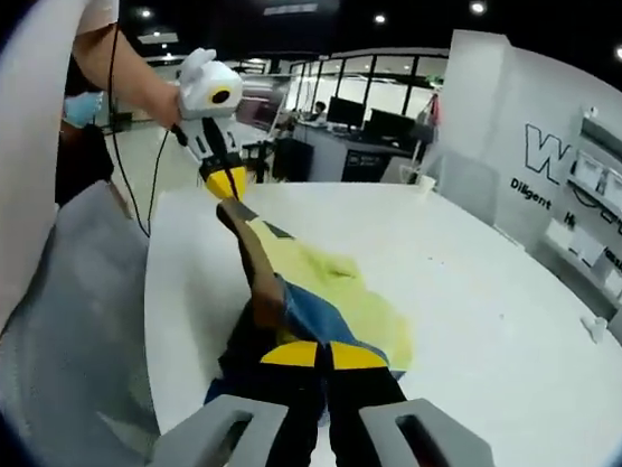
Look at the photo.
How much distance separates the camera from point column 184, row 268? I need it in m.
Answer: Approx. 0.364 metres.
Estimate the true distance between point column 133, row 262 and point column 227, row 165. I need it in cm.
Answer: Approx. 24.8 centimetres.
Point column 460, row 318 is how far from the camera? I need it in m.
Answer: Approx. 0.355 metres.
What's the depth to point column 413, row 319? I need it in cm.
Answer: Approx. 34.6 centimetres.
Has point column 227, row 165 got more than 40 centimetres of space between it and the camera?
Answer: No.
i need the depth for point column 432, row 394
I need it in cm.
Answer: Approx. 22.8 centimetres.
